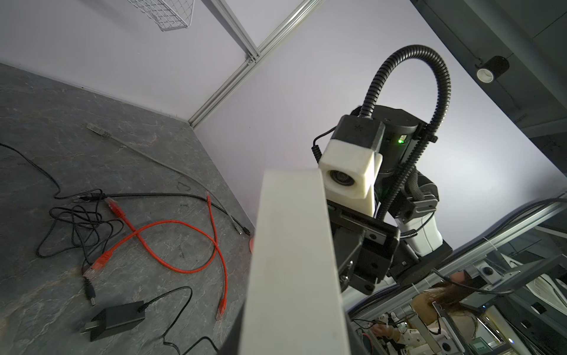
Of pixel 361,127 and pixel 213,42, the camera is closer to pixel 361,127.
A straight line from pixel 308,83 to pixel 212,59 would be 37.1 cm long.
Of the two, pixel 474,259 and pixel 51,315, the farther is pixel 474,259.
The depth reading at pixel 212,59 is 72.1 cm.
